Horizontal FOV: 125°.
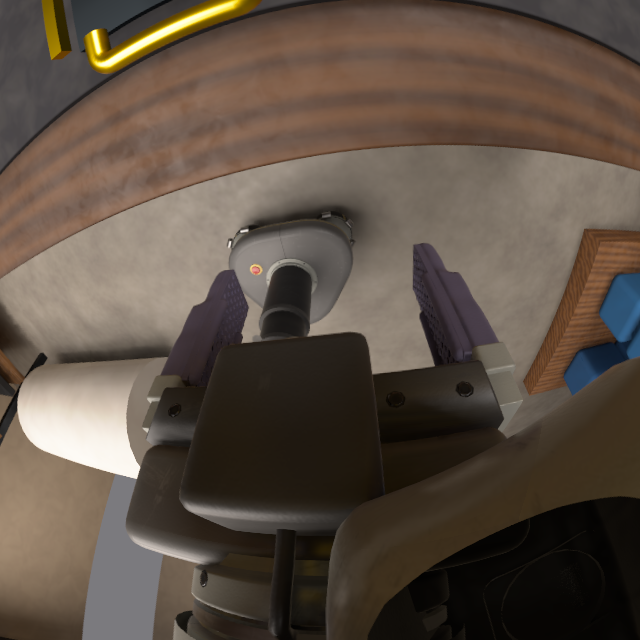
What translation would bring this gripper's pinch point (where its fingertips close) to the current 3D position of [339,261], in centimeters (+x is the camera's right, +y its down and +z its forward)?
(6.9, -19.1, 90.6)

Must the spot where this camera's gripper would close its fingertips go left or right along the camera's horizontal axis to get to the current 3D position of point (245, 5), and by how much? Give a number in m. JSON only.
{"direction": "left", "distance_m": 0.043}

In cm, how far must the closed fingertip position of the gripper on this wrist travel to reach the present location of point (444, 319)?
7.5

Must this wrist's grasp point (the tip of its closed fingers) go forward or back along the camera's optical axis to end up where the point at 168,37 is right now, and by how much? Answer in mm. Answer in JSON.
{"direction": "back", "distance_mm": 59}

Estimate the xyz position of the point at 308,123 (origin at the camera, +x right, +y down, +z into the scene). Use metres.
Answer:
(-0.012, -0.201, 0.254)

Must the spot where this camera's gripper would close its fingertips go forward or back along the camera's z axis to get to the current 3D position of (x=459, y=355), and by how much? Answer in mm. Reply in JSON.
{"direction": "back", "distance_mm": 69}

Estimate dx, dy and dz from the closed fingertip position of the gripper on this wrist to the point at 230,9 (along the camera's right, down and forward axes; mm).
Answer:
(-52, -147, -66)

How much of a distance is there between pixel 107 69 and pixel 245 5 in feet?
0.318

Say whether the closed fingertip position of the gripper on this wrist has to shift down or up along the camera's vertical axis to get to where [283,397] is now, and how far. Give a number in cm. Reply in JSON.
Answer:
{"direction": "down", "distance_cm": 3.6}

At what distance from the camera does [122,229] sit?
1.216 meters

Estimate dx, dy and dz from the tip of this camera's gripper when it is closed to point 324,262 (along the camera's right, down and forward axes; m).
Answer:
(0.014, -0.188, 0.910)

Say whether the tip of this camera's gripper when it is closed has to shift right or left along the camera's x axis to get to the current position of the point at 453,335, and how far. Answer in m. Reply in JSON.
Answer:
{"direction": "right", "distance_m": 0.043}

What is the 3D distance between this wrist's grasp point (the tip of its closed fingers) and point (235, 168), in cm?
21.7

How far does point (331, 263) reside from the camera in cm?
106.9

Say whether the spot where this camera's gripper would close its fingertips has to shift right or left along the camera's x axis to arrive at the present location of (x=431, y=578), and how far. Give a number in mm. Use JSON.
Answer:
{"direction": "right", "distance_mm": 19}

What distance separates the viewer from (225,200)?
1152 mm

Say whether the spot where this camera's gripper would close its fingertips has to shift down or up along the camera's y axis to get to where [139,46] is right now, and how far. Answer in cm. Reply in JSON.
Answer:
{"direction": "up", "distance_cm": 14.1}

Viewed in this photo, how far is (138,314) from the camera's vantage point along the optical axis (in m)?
1.605
